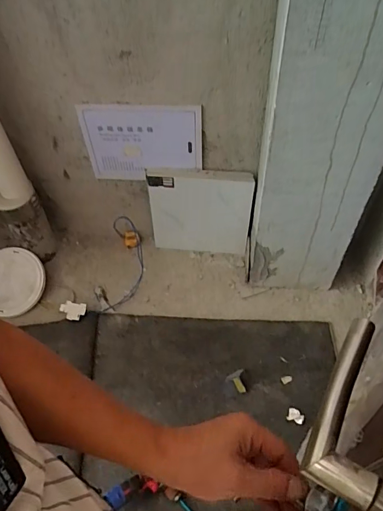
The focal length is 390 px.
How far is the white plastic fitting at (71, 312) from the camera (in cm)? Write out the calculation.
Opposite edges: (59, 310), (86, 310)
True size ≈ 10.2 cm
Size in pixels = 86 − 59 = 27 px
Depth = focal length × true size ÷ size in pixels = 390 × 10.2 ÷ 27 = 147.3 cm
